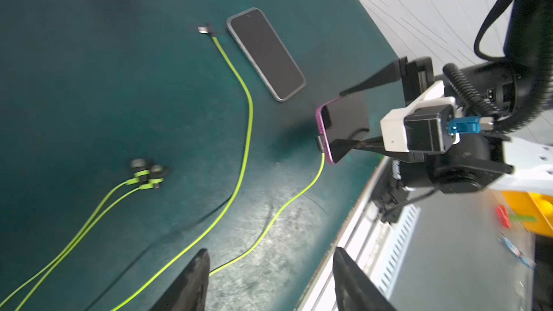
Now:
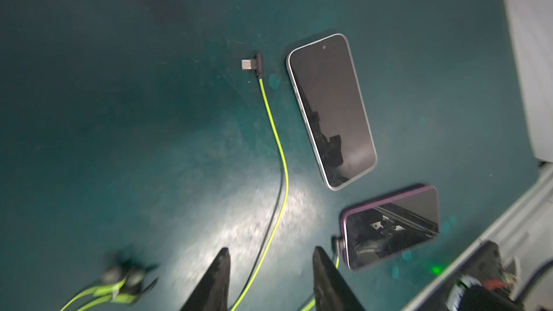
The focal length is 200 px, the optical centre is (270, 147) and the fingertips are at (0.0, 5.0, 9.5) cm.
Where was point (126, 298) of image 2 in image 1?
[153, 184]
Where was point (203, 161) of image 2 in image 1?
[188, 89]
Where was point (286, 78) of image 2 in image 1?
[230, 37]
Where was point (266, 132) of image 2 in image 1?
[226, 69]
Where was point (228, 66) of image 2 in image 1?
[191, 33]
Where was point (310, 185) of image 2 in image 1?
[266, 101]
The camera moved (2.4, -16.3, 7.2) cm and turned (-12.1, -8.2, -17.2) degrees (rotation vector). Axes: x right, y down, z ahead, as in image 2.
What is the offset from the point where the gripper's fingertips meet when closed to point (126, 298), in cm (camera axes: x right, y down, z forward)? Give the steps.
In image 1: (153, 184)
Lens distortion: small
Corrected for the turn = (153, 184) rotated by (12.1, 8.2, 17.2) degrees = (189, 111)
Disparity in y = 111 - 298 = -187 px
Pixels from centre = 111 - 147 = -36 px
Depth = (focal length · move down - pixels from centre · move ahead) / disparity = (200 · (-16.3) - (-36) · 7.2) / (-187) = (-3260 - (-259.2)) / (-187) = -3000.8 / (-187) = 16.0 cm
Right of the camera ≈ -11.6 cm
Down from the camera ≈ 11.4 cm
From the fingertips = (right, down, depth) - fingertips = (-11.6, 11.4, 16.0) - (0.0, 5.0, 9.5) = (-11.6, 6.4, 6.5) cm
Between the fingers? no
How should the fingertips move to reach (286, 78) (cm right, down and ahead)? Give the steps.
In image 1: (230, 37)
Lens distortion: small, but non-square pixels can throw off triangulation
Depth ≈ 20.0 cm
Right of the camera ≈ 1.5 cm
Down from the camera ≈ -6.5 cm
From the fingertips = (right, down, depth) - fingertips = (1.5, -6.5, 20.0) - (0.0, 5.0, 9.5) = (1.5, -11.5, 10.5) cm
Between the fingers? no
